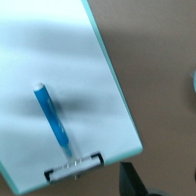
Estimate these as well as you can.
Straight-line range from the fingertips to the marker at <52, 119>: 6.2 inches.
